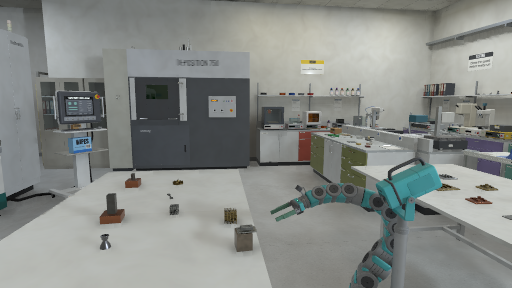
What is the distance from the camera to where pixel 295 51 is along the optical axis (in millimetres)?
7304

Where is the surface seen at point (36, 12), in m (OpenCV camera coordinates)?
(-5.581, -3.343, 7.561)

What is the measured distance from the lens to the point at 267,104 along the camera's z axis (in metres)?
7.401

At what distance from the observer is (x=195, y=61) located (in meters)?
6.178

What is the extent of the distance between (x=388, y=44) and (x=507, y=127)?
11.265 feet

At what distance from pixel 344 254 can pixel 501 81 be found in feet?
17.857

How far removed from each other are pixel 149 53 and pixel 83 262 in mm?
5506

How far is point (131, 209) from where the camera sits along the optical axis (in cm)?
190.7

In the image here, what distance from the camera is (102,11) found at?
665.9 cm

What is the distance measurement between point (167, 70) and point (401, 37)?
19.176 ft

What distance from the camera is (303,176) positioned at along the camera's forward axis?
598.9 centimetres

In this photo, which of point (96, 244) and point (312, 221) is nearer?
point (96, 244)

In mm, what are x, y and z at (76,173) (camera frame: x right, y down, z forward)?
(-2792, 459, 4626)

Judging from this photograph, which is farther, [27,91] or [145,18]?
[145,18]

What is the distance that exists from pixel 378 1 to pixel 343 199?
22.945 ft

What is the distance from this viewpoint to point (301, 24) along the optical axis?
723.2 centimetres

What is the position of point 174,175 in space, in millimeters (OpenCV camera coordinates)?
(-765, 296, 2793)

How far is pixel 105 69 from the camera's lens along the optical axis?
6018 millimetres

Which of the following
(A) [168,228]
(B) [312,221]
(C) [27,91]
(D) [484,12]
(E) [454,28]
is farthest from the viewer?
(E) [454,28]

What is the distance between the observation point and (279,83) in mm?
7365

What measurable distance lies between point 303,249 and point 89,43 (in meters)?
6.547

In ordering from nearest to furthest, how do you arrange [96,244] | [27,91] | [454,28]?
1. [96,244]
2. [27,91]
3. [454,28]

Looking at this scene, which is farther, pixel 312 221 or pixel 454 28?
pixel 454 28
